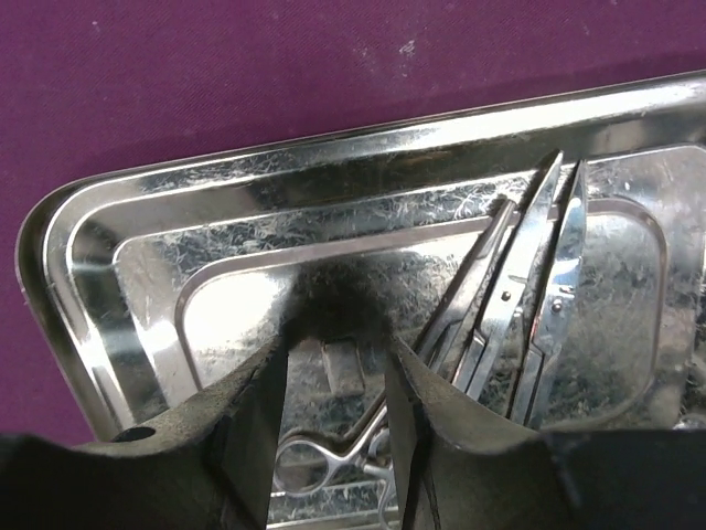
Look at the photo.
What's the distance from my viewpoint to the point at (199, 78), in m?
0.125 m
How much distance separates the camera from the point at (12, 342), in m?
0.155 m
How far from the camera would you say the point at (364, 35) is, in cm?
12.1 cm
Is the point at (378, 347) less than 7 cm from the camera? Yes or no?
No
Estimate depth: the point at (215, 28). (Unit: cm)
12.0 cm
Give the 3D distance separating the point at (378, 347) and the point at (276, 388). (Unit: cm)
4.6 cm
